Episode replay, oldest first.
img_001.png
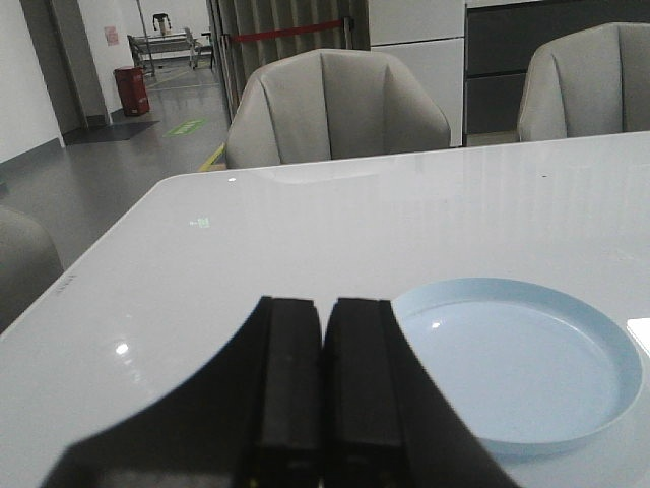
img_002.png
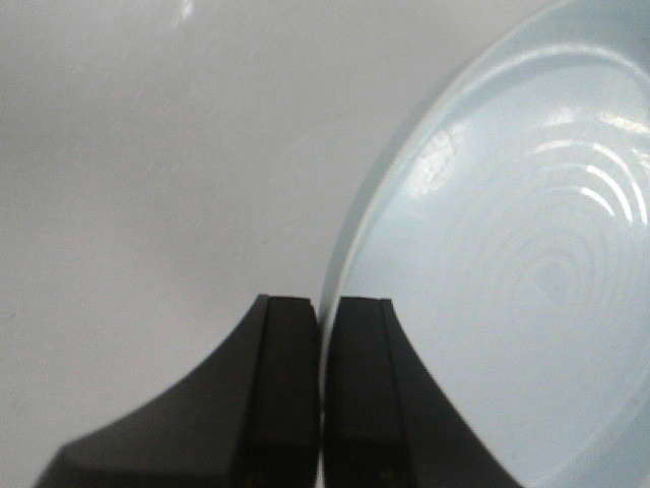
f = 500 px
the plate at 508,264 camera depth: 0.153 metres.
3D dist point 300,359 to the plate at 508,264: 0.087 metres.
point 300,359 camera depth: 0.092 metres.
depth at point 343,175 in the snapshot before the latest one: 0.820 metres.
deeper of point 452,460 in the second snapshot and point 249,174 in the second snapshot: Point 249,174 in the second snapshot.
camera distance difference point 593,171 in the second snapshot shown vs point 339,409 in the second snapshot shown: 0.077 metres.
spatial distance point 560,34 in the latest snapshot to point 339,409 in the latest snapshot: 0.117 metres.
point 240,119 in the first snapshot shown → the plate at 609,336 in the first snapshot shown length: 0.849 metres.
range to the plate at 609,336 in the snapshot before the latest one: 0.385 metres.
